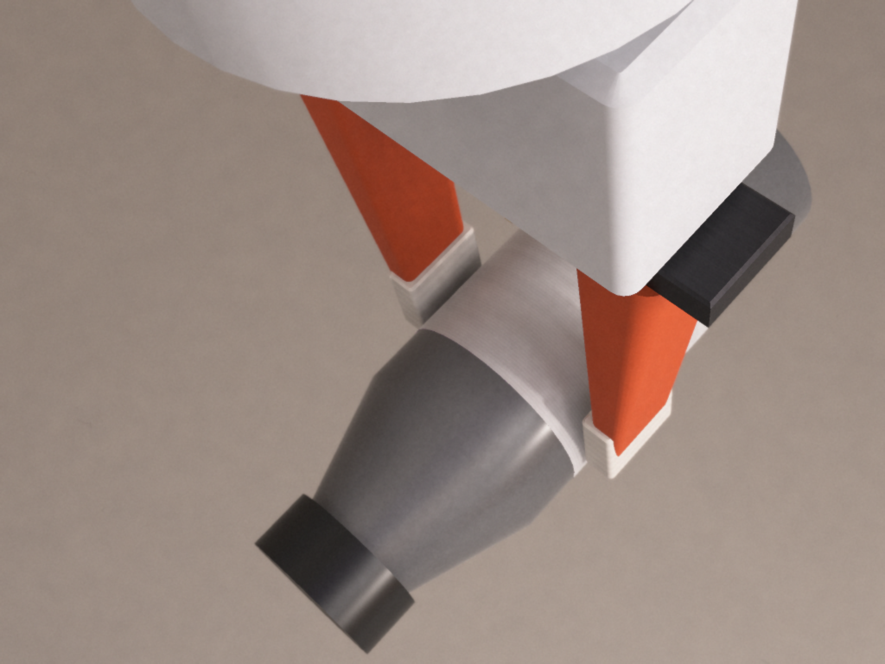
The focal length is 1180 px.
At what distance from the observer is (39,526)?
2.178ft

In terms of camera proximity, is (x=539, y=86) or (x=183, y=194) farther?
(x=183, y=194)

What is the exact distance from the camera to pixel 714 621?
0.614 m

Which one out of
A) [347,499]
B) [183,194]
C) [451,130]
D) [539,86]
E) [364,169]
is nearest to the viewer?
[539,86]

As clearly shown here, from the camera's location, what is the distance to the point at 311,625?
613 mm

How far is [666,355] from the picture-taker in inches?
7.29

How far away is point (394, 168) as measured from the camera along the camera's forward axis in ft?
0.663

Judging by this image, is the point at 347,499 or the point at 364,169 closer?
the point at 364,169

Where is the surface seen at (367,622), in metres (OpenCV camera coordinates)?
(-0.014, 0.053, 0.214)

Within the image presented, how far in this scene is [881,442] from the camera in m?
0.710

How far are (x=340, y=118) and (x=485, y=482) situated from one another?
71 mm

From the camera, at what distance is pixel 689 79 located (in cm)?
11.6

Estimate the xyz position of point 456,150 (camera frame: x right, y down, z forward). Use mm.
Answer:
(2, -22, 145)

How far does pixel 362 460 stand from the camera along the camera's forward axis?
0.718 feet

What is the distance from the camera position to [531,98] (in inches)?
4.74

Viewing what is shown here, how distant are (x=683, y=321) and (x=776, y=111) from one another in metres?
0.043

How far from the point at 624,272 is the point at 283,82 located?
4.8cm

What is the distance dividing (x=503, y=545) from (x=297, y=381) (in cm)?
18.2

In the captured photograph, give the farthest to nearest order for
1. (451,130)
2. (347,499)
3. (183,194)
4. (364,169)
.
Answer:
(183,194) > (347,499) > (364,169) > (451,130)

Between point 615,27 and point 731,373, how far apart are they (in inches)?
26.61

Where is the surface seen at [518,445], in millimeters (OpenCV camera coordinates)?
(14, 21, 216)

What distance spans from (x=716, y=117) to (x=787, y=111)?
3.043 feet

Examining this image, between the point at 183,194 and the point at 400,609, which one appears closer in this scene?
the point at 400,609
